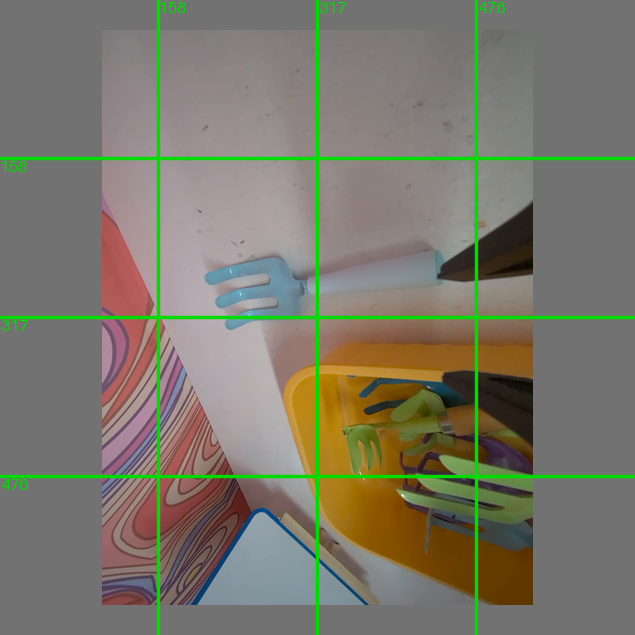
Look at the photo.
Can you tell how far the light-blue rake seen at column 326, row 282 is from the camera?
21.2 centimeters
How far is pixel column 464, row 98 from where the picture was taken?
14.6 centimeters
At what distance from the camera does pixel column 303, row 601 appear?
36.2 centimeters
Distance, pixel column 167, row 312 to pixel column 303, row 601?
48.3 centimeters
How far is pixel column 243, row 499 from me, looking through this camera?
54.3 centimeters
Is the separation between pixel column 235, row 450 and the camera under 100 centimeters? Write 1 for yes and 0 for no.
1
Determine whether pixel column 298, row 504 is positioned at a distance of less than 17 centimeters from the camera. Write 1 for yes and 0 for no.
0
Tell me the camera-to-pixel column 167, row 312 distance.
36.3 centimeters
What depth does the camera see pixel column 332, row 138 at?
18.2 centimeters
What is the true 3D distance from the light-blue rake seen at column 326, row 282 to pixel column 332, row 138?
10.7 centimeters
